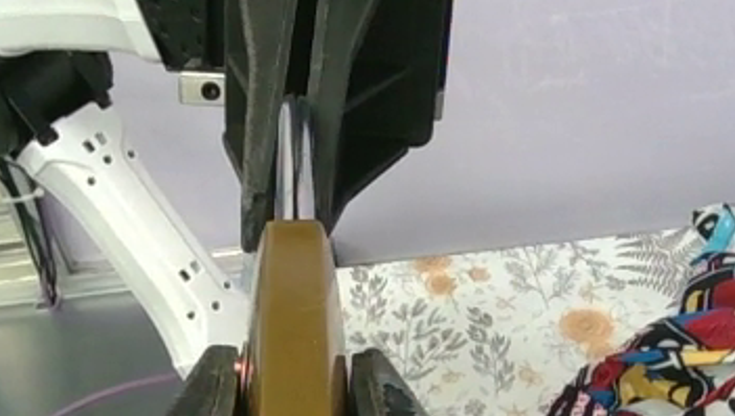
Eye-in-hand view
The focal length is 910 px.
Tell me whether pixel (153, 383) is closer to the camera than pixel (342, 256). Write 1 for yes and 0 for no. Answer: 1
Estimate depth: pixel (126, 19). In metres, please. Answer in a sentence. Answer: It's about 0.424 m away.
Is pixel (212, 191) out past 0.7 m from the camera? Write 1 for yes and 0 for no. Answer: 1
I'd like to know which is nearer the camera: pixel (442, 149) or pixel (78, 170). Tell me briefly. Answer: Closer: pixel (78, 170)
Depth reading at pixel (112, 327)? In metres, please. Answer in a sentence. Answer: I'd say 0.879 m.
Not the pixel distance, the real one: how far is pixel (212, 191) from pixel (78, 170)? In metres, please. Tell me briefly. Answer: Straight line: 0.355 m.
